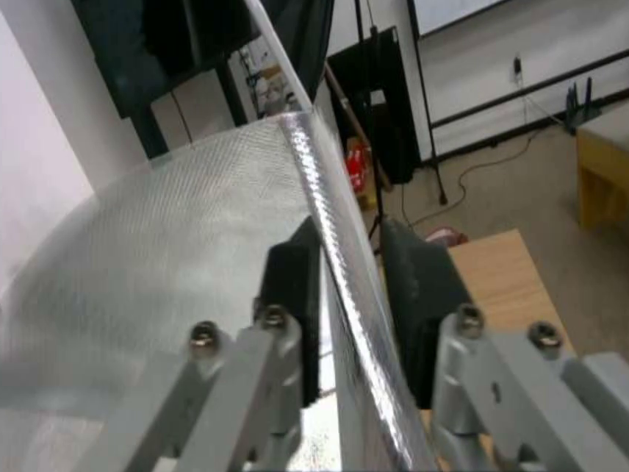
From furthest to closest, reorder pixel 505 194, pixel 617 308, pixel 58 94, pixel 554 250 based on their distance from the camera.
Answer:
pixel 505 194 → pixel 554 250 → pixel 617 308 → pixel 58 94

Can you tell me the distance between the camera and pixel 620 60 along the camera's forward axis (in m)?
2.23

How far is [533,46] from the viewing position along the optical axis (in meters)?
2.36

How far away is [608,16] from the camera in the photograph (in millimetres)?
2223

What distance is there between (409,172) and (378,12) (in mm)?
913

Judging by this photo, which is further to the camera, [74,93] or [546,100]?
[546,100]

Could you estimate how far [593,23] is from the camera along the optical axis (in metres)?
2.25

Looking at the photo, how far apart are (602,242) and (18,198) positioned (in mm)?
2149

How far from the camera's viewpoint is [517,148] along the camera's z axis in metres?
2.48

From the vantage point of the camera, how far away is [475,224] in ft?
6.70

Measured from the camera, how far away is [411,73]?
2.49 m

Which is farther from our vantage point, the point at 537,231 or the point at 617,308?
the point at 537,231

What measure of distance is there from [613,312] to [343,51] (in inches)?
74.40

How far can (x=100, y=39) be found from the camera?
0.74 meters

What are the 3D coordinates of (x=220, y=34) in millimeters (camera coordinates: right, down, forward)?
(-275, -443, 1050)

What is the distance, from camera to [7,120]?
30.17 inches

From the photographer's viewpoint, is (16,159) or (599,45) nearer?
(16,159)

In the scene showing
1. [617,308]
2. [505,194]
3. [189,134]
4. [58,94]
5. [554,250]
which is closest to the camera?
[58,94]

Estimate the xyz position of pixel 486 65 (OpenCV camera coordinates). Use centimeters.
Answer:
(120.2, -89.0, 245.0)

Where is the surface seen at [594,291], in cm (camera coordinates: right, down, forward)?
(114.6, 17.1, 143.2)

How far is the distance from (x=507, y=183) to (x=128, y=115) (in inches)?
85.45

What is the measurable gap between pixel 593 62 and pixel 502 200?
3.375 ft

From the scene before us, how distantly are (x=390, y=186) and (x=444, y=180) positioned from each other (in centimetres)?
40.8
